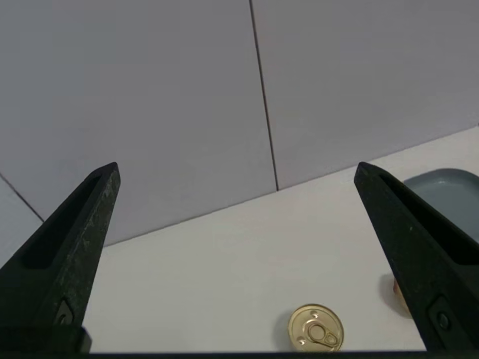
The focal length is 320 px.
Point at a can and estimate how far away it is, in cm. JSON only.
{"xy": [316, 328], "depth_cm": 39.0}
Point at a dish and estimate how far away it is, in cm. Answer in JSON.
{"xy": [462, 199], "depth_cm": 50.0}
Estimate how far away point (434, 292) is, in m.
0.078
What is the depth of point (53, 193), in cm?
50.7
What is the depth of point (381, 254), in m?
0.475
